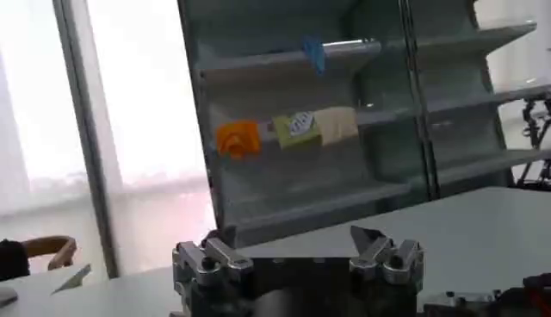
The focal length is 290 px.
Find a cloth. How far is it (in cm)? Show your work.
Position in the image: (336, 119)
Edges: (332, 108), (342, 139)
Span in the image = sqrt((342 - 332)^2 + (139 - 108)^2) = 33 px
Real span ≈ 15.0 cm
Depth = focal length * real span / span in the image = 290 * 15.0 / 33 = 131.8 cm
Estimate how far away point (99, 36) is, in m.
1.664
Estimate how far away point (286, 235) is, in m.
1.586
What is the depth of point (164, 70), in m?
1.710
